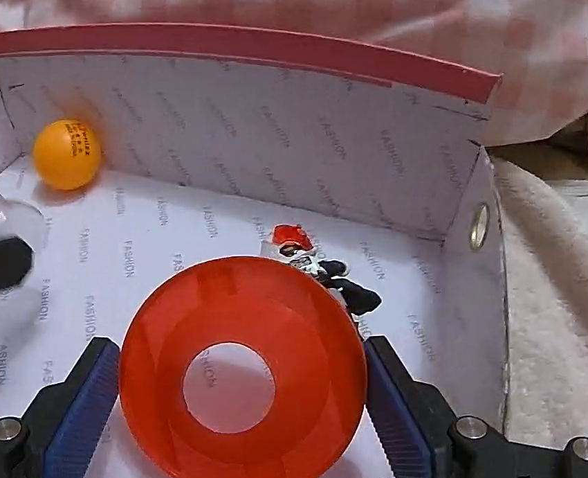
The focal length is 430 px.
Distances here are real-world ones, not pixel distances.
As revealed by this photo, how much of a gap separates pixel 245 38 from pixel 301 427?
0.478 feet

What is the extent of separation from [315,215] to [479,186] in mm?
85

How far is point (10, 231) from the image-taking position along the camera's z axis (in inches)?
5.01

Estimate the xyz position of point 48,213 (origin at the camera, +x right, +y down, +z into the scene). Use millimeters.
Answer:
(-134, -14, 206)

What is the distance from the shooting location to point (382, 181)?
19.4 centimetres

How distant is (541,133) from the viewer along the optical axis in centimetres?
21.1

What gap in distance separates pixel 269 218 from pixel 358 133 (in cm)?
6.3

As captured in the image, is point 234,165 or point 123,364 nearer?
point 123,364

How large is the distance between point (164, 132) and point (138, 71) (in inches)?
1.41

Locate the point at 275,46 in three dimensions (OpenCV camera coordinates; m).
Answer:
(-0.006, -0.078, 0.161)

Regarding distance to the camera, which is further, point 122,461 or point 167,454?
point 122,461

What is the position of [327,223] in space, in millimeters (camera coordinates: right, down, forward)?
(17, -8, 212)

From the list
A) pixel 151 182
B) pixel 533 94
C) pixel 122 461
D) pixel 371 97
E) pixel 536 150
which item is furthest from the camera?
pixel 536 150

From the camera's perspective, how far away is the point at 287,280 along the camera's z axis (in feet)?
0.382

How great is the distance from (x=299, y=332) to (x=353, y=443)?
0.183 ft

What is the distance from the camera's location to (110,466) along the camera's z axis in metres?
0.122

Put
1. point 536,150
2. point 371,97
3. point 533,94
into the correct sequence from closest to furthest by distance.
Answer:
1. point 371,97
2. point 533,94
3. point 536,150

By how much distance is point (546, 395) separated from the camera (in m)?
0.149

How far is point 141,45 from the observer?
0.573ft

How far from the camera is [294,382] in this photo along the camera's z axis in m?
0.108

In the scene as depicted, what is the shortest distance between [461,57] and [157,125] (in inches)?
6.18

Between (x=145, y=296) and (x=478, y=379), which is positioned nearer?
(x=478, y=379)

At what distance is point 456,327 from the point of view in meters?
0.154
